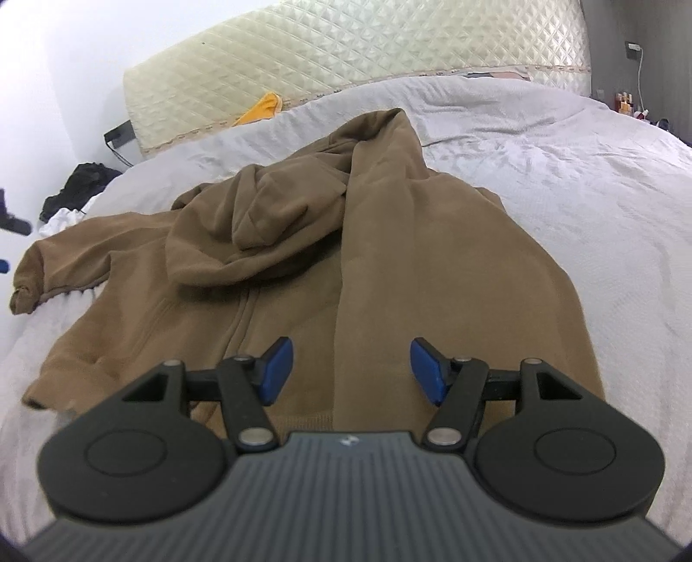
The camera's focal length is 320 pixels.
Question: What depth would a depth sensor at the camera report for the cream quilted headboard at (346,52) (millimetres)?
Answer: 896

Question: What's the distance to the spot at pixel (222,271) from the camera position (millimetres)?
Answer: 295

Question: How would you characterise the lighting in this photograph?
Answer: Bright and fairly even.

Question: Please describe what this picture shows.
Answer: A black gripper with blue-tipped fingers is positioned before a brown hooded garment spread out on a bed with a pale cover and a quilted headboard.

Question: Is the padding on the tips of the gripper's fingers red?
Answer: No, the tips of the gripper's fingers are blue.

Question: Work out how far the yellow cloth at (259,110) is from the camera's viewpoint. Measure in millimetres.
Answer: 901

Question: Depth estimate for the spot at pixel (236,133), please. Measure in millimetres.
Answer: 740

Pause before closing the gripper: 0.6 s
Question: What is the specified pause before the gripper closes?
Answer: The specified pause is 0.6 s.

